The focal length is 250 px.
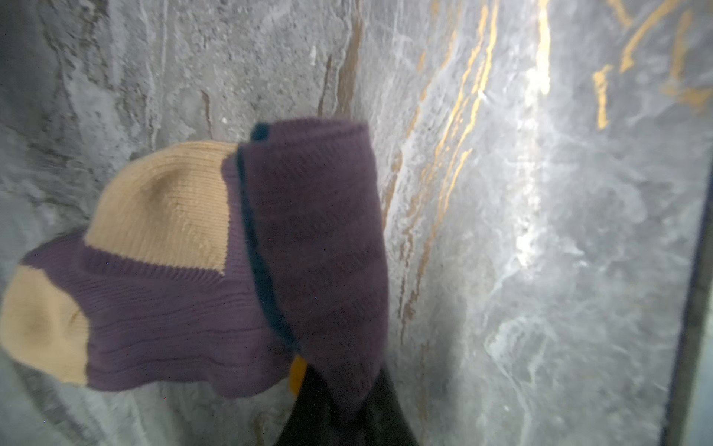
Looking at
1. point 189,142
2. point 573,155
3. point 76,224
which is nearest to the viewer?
point 573,155

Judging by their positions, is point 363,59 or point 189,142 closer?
point 363,59

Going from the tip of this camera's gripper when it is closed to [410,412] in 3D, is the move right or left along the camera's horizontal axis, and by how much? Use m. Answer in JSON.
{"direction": "right", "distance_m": 0.026}

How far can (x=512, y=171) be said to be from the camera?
7.5 cm

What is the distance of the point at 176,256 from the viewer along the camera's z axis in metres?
0.112

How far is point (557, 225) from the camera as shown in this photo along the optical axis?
2.96 inches

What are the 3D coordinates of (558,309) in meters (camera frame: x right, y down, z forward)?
(0.067, 0.030, 0.081)

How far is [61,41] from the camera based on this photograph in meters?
0.113

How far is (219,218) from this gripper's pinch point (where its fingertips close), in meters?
0.074

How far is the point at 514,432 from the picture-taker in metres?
0.095

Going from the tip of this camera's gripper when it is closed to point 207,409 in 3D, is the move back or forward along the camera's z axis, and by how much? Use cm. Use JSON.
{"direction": "forward", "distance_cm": 5.3}

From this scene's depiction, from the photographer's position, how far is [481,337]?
0.295ft

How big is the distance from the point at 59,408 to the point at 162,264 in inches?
8.66

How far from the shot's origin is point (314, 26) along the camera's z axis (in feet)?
0.266

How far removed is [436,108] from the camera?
77mm

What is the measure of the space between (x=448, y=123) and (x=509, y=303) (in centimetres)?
6.0

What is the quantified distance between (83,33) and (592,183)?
0.199 m

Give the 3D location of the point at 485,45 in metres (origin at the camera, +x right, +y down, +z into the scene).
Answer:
(0.038, -0.043, 0.070)

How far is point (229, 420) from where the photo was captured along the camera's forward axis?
0.471 ft

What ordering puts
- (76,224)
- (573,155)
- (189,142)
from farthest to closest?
(76,224)
(189,142)
(573,155)

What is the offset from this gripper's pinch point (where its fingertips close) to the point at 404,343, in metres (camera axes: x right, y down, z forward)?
(0.022, -0.002, 0.005)

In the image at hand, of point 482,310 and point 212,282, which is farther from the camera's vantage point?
point 212,282

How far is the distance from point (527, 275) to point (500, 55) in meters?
0.063

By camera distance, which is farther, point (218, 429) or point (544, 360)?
point (218, 429)

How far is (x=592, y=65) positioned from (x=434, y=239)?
0.196 feet

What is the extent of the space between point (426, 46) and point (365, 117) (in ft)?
0.084

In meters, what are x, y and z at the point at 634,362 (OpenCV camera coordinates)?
(0.088, 0.044, 0.078)
